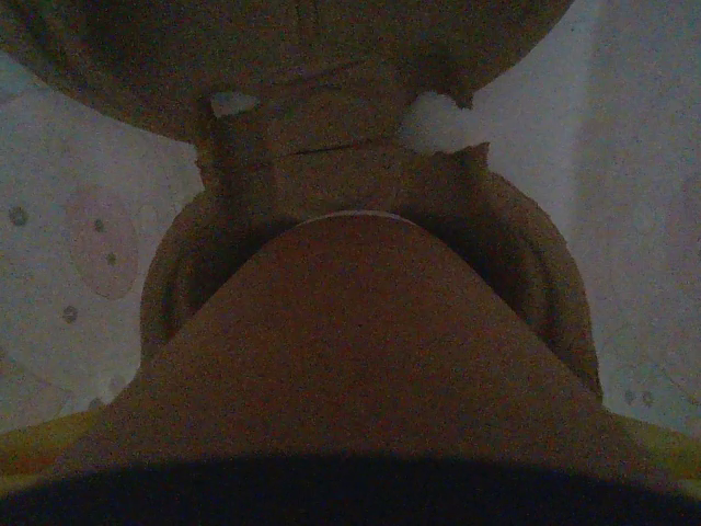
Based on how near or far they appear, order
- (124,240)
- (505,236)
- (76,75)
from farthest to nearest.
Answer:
1. (124,240)
2. (505,236)
3. (76,75)

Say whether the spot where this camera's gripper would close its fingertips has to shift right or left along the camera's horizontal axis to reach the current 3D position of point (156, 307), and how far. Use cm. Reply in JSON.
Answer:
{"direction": "left", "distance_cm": 5.1}

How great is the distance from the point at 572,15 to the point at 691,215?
0.068 metres

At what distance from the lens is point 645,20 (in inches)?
4.01

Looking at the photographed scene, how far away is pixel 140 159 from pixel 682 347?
184mm

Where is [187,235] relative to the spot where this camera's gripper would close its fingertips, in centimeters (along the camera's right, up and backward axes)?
(-4.3, 4.1, -1.9)

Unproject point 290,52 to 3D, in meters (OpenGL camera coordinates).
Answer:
(-0.014, 0.050, -0.102)

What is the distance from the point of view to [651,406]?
0.158 metres

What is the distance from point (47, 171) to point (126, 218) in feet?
0.079

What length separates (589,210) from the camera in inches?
4.91

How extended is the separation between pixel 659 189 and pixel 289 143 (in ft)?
0.341

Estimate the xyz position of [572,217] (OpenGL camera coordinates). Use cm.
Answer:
(6.6, 1.3, -12.6)

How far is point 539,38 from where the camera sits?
0.340 feet

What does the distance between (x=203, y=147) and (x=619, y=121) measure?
0.358 feet

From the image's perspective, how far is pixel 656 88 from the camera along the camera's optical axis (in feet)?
0.356

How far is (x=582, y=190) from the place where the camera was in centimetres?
12.2

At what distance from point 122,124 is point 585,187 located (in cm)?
13.0

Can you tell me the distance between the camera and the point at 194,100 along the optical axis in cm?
10.7

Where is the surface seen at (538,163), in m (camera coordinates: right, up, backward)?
(0.053, 0.028, -0.120)

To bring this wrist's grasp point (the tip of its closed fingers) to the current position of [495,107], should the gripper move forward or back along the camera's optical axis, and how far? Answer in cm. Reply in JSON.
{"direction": "forward", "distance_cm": 1.9}

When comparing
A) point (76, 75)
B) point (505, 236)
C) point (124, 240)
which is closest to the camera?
point (76, 75)

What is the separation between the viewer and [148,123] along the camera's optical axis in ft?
0.353

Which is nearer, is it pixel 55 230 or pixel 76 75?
pixel 76 75

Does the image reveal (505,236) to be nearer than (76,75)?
No

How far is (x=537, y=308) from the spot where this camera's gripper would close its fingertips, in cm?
5.3

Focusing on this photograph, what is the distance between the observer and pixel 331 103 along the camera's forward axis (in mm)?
105

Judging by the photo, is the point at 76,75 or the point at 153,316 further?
the point at 153,316
